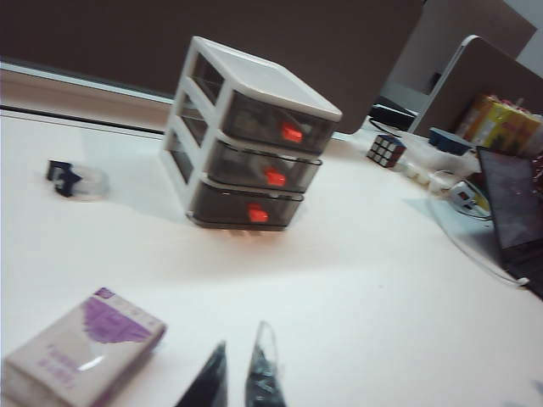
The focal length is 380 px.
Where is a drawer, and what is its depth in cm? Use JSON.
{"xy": [256, 136], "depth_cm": 39.3}
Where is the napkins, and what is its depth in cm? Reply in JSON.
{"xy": [84, 348], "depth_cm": 22.0}
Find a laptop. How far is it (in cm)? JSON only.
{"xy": [513, 212], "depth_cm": 72.8}
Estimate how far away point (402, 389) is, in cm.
33.7
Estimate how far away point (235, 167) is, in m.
0.403
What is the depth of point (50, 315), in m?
0.264
